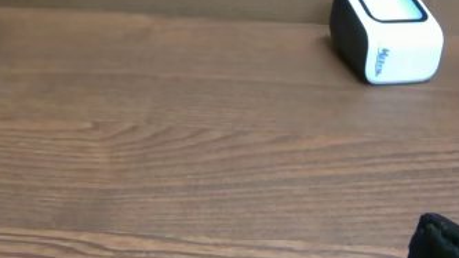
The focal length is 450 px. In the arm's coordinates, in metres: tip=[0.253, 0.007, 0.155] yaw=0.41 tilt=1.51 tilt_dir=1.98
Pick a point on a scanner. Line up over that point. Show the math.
Scanner: pixel (385, 29)
Spot straight below the gripper: below the image
Error right in the image ≈ 0.213 m
Error up in the image ≈ 0.362 m
Image right, in the arm's axes = (cos(yaw), sin(yaw)) = (cos(0.41), sin(0.41)) = (0.917, 0.399)
Image up, in the arm's axes = (-sin(yaw), cos(yaw)) = (-0.399, 0.917)
Move = error right × image right + error up × image up = 0.213 × (0.917, 0.399) + 0.362 × (-0.399, 0.917) = (0.051, 0.417) m
New position = tip + move = (0.253, 0.007) + (0.051, 0.417) = (0.304, 0.424) m
Distance to move = √(0.051² + 0.417²) = 0.420 m
Lined up before moving (within 0.02 m)? 0.420 ≥ 0.02, so no
